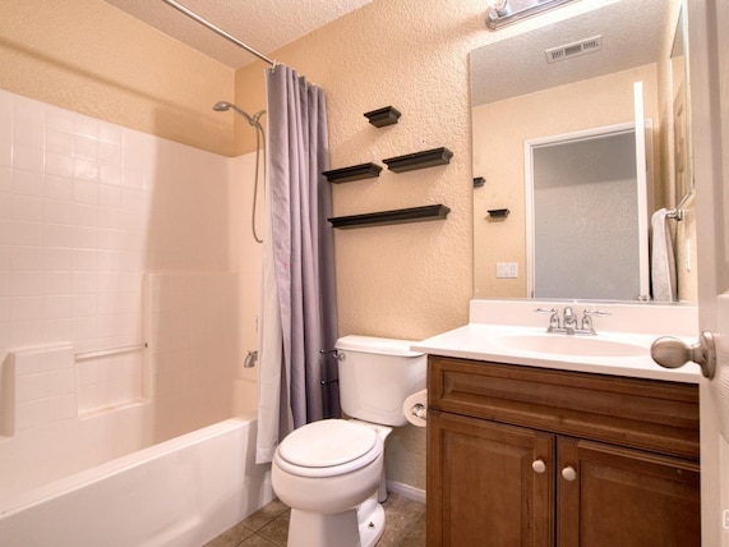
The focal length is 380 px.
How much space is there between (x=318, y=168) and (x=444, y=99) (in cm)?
72

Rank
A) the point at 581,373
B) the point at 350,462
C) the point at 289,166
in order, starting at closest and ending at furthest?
the point at 581,373
the point at 350,462
the point at 289,166

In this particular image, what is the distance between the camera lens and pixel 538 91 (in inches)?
60.5

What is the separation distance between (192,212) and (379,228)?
3.98ft

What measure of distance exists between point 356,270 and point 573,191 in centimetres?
105

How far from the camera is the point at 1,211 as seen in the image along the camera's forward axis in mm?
1575

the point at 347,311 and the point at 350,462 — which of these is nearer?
the point at 350,462

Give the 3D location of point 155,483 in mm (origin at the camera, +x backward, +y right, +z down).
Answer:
(-1332, -744, 745)

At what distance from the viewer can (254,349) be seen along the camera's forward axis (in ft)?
7.93

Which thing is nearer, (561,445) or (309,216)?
(561,445)

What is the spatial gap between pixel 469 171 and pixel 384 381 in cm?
99

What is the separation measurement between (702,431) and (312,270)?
1509 millimetres

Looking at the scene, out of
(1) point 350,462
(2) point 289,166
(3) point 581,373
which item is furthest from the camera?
(2) point 289,166

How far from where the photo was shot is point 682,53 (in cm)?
123

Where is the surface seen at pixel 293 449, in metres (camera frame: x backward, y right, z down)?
(-1.29, -0.25, 0.60)

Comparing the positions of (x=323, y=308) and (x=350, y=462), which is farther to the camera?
(x=323, y=308)

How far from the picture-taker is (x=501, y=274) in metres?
1.59

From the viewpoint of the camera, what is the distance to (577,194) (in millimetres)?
1441

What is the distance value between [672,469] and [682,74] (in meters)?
1.20

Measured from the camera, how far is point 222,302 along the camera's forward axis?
7.90 ft

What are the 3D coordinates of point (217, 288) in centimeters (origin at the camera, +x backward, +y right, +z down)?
(-238, -93, 9)

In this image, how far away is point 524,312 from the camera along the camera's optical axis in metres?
1.51

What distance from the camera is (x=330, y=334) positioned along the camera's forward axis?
2.00 m
